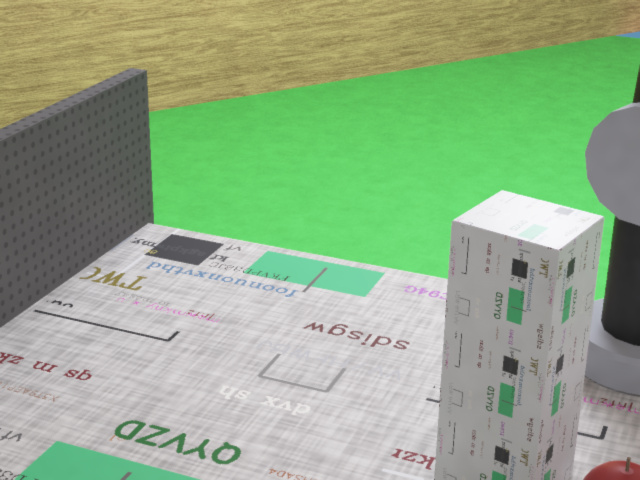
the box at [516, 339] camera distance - 75.6 cm
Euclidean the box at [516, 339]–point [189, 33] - 331.0 cm
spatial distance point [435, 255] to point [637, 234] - 197.8 cm
